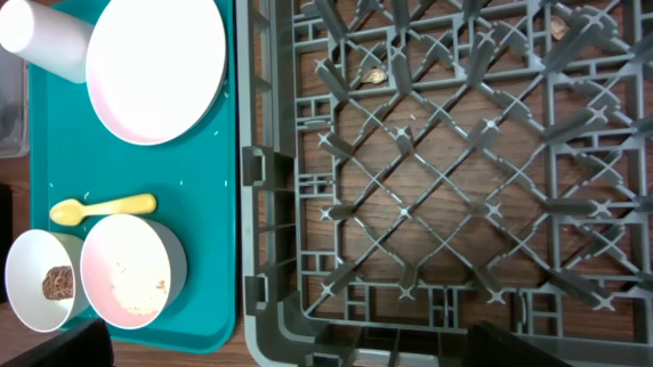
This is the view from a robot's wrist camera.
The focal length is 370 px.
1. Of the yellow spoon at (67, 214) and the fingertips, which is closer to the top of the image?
the yellow spoon at (67, 214)
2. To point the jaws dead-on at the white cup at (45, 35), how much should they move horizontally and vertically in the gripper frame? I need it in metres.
left: 0.256 m / up: 0.072 m
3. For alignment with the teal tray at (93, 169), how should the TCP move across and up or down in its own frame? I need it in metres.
left: 0.242 m / down: 0.080 m
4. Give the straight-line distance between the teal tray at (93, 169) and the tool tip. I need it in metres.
0.440 m
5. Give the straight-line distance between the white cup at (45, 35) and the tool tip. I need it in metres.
0.440 m
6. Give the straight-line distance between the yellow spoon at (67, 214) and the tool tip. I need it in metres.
0.445 m
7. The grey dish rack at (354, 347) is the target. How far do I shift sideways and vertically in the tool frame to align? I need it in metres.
right: 0.051 m / down: 0.148 m
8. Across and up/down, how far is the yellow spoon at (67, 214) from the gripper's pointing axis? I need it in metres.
left: 0.270 m / down: 0.128 m
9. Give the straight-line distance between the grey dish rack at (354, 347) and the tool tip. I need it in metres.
0.212 m
